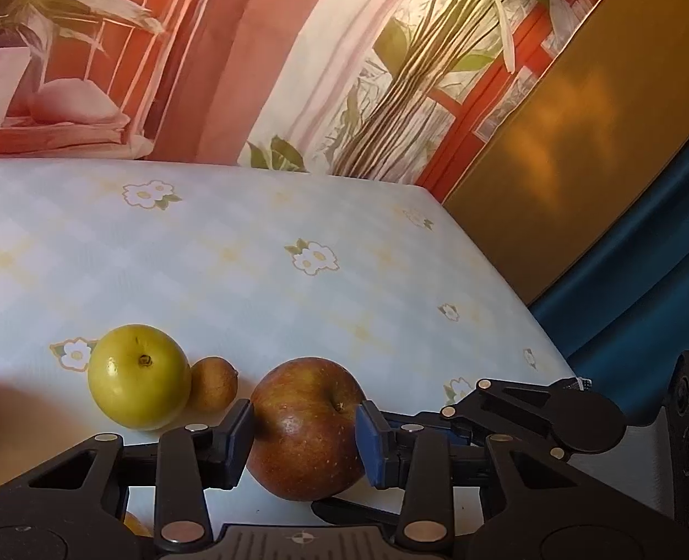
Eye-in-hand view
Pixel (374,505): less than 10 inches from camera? yes
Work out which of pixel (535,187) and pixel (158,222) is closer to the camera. pixel (158,222)
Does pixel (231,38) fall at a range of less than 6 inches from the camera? no
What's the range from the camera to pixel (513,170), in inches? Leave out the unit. 26.0
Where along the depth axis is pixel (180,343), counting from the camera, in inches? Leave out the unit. 8.4
